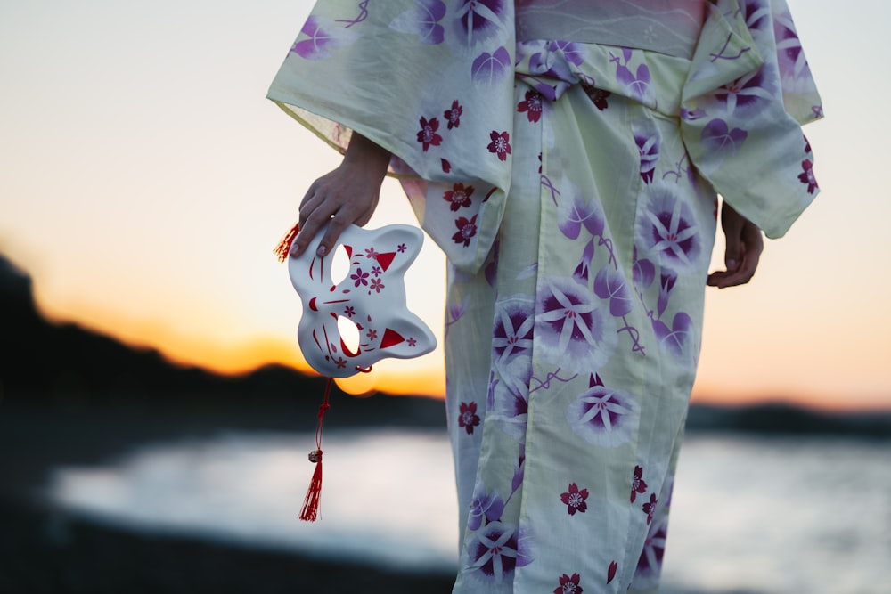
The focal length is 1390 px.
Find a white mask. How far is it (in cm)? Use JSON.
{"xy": [359, 301], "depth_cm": 152.1}
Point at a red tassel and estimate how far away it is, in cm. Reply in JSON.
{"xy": [316, 458], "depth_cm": 160.5}
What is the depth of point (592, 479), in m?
1.471
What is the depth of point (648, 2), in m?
1.572
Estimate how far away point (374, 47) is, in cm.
154.8
